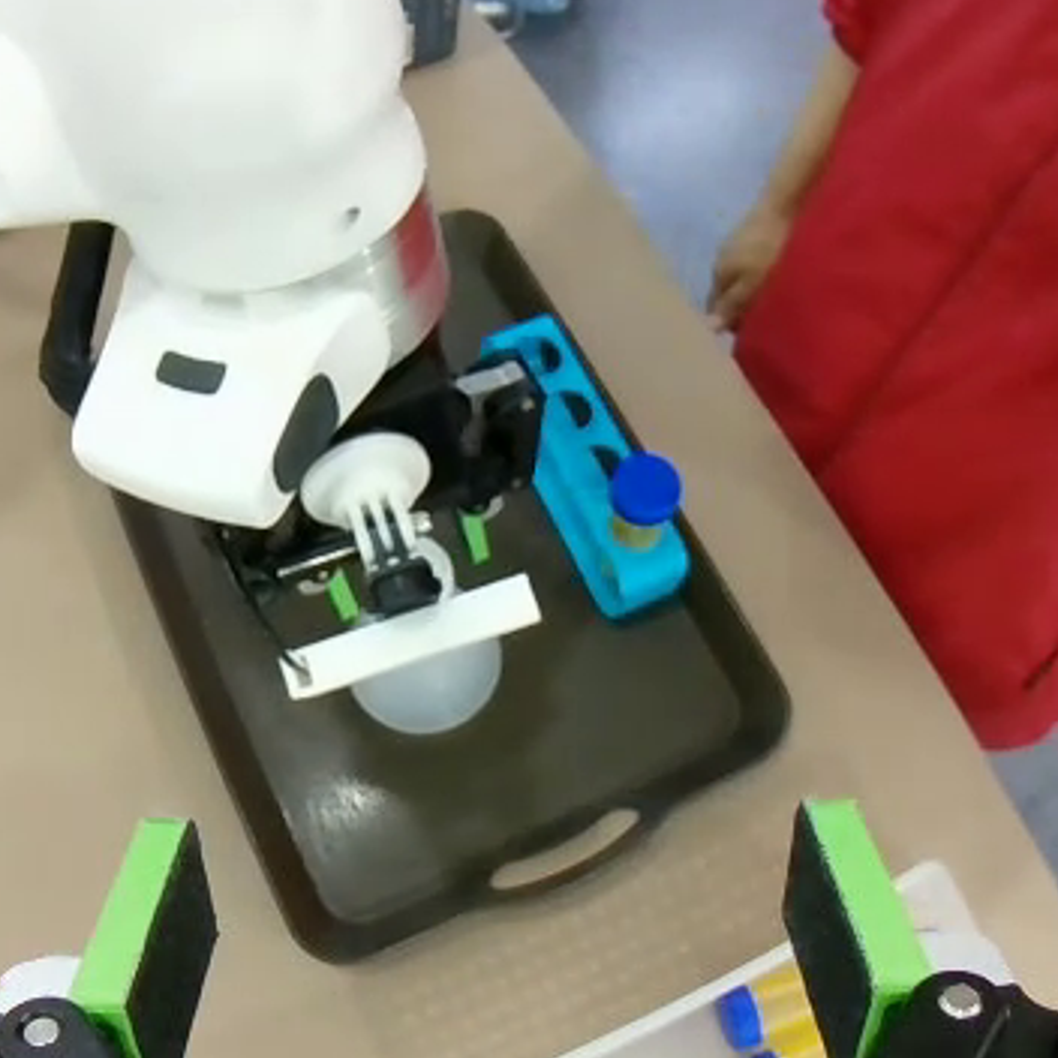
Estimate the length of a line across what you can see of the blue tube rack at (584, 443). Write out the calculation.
Physical span ≈ 17.4 cm
Edges: (512, 327), (655, 602)
Span in pixels = √((655 - 512)² + (602 - 327)²) = 310 px
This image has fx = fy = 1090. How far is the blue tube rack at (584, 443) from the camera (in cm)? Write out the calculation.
Distance = focal length · physical span / span in pixels = 1090 · 17.4 / 310 = 61.2 cm
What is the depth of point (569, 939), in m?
0.54
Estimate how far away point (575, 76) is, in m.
2.00
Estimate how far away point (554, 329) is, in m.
0.61
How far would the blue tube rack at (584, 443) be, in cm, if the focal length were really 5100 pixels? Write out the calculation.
Distance = focal length · physical span / span in pixels = 5100 · 17.4 / 310 = 286.3 cm
